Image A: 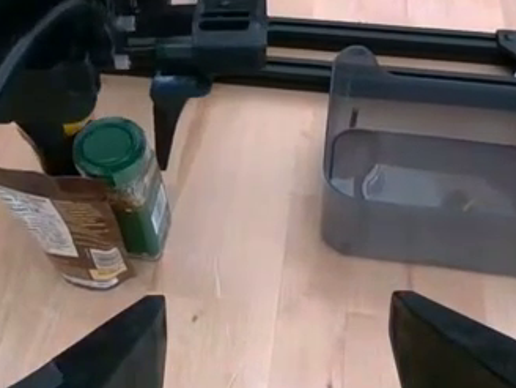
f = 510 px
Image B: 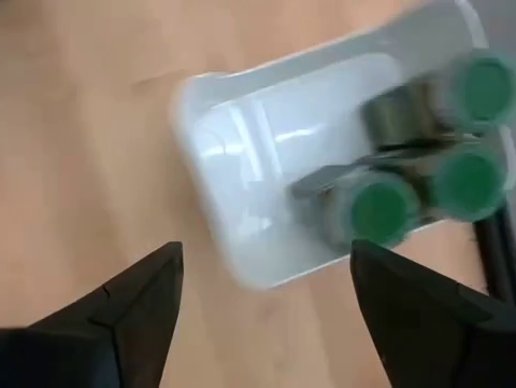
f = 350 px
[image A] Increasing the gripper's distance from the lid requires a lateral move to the right.
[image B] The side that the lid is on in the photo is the right.
